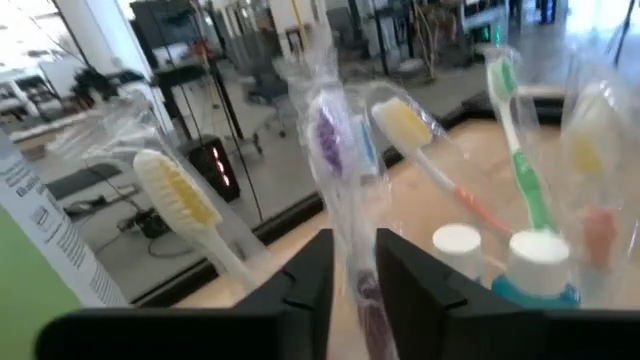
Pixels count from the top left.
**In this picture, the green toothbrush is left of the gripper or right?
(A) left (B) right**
(B)

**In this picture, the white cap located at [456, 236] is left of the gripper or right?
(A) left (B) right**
(B)

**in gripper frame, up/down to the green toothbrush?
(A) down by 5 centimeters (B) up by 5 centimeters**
(B)

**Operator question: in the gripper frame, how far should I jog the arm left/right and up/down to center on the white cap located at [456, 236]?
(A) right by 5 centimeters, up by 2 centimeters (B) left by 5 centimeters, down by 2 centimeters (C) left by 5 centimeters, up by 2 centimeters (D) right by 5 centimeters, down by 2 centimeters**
(D)

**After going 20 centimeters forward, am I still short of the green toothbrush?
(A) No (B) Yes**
(A)

